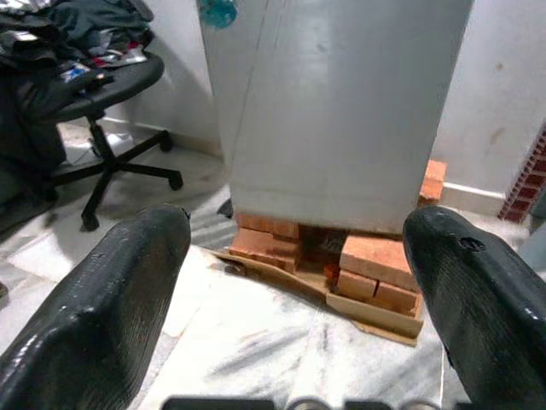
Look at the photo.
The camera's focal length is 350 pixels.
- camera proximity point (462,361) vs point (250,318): Point (462,361)
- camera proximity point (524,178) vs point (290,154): Point (290,154)
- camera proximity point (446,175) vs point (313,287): Point (313,287)
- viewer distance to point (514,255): 7.1 cm
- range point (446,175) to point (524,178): 21.0 cm
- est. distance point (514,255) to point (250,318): 91.7 cm
